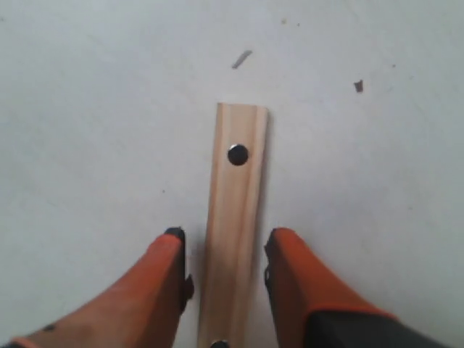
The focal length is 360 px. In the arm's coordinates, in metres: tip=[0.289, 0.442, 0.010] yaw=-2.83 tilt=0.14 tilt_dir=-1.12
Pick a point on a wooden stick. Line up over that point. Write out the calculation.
Wooden stick: pixel (241, 123)
Going straight down, the gripper lands at: (229, 250)
Gap right in the picture ≈ 0.003 m
Gap up in the picture ≈ 0.043 m
Picture right, in the arm's axes = (cos(yaw), sin(yaw)) = (cos(-2.83), sin(-2.83)) = (-0.952, -0.307)
Picture up, in the arm's axes = (-sin(yaw), cos(yaw)) = (0.307, -0.952)
Move = gap right × picture right + gap up × picture up = 0.003 × (-0.952, -0.307) + 0.043 × (0.307, -0.952) = (0.010, -0.042) m
Goal = tip + move = (0.289, 0.442) + (0.010, -0.042) = (0.299, 0.400) m
Length of the move = √(0.010² + (-0.042)²) = 0.043 m
Lined up before the move (within 0.02 m)? 0.043 ≥ 0.02, so no
